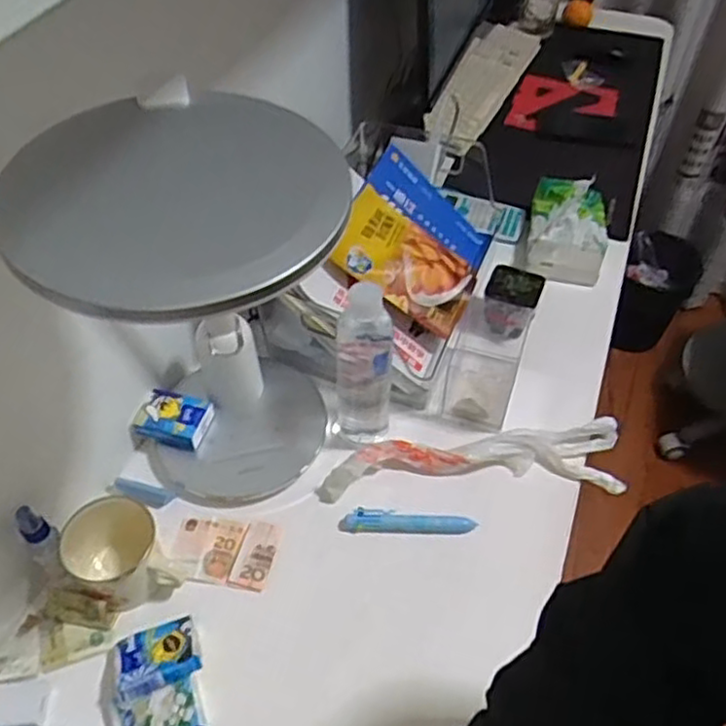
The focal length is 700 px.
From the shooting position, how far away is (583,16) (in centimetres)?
149.6

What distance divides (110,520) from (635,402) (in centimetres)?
158.6

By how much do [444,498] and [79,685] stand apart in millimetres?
402

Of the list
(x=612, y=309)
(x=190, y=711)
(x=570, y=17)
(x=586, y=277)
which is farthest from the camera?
(x=570, y=17)

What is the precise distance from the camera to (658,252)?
6.539 ft

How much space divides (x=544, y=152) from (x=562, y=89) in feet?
0.41

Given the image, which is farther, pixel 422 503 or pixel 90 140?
pixel 422 503

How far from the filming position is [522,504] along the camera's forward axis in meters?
0.77

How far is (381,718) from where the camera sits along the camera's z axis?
2.036ft

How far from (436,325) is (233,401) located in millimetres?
260

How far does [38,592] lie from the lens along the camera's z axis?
693mm

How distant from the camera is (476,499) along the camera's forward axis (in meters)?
0.77

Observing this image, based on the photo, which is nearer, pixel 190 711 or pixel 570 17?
pixel 190 711

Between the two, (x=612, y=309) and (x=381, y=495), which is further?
(x=612, y=309)

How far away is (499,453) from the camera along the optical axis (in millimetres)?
790

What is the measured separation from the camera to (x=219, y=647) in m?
0.66

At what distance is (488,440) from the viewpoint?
0.79 meters

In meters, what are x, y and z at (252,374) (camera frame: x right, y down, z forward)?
(-0.132, 0.013, 0.837)

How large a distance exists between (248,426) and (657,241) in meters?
1.58

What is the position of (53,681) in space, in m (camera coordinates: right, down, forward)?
(-0.286, 0.294, 0.643)

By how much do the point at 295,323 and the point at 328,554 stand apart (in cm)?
28.4

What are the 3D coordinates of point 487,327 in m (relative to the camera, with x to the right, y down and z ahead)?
(0.163, -0.047, 0.917)

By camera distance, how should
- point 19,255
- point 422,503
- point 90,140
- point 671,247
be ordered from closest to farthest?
point 90,140
point 19,255
point 422,503
point 671,247
